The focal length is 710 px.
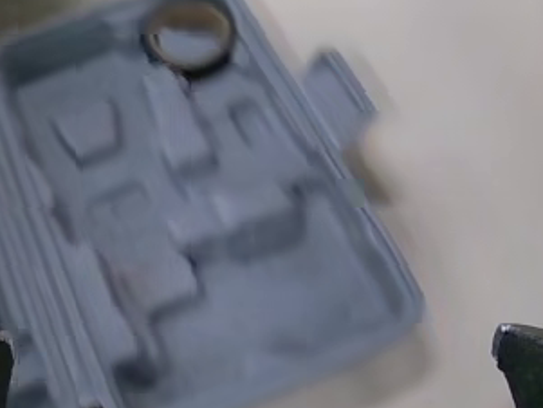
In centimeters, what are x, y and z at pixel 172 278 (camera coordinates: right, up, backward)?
(-3.8, -2.8, -26.8)

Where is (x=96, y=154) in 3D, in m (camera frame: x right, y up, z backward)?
(-0.075, 0.021, -0.302)

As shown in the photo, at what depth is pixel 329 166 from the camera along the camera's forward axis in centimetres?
28.5

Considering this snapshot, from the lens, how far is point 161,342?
0.26 meters

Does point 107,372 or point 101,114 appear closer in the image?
point 107,372

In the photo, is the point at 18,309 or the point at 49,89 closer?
the point at 18,309

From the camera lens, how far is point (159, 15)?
338mm

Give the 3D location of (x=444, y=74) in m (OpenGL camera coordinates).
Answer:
(0.075, 0.056, -0.332)

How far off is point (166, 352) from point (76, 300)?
39 millimetres

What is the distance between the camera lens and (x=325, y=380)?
25.1 cm

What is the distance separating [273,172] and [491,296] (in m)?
0.10

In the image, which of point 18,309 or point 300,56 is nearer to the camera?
point 18,309

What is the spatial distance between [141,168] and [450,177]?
0.416 ft

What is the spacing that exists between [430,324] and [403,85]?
0.376 ft

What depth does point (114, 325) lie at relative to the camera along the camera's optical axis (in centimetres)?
25.0

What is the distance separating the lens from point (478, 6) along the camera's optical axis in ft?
1.17

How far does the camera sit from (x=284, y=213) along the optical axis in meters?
0.28

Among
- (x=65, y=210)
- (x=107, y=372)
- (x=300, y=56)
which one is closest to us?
(x=107, y=372)

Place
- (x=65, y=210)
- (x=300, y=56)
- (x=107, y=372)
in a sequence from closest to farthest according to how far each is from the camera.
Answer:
(x=107, y=372) < (x=65, y=210) < (x=300, y=56)

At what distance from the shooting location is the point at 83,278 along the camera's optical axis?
10.29 inches

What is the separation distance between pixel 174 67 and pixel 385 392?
16.9cm

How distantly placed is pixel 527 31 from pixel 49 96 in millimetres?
219

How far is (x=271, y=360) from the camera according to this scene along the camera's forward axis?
9.96 inches
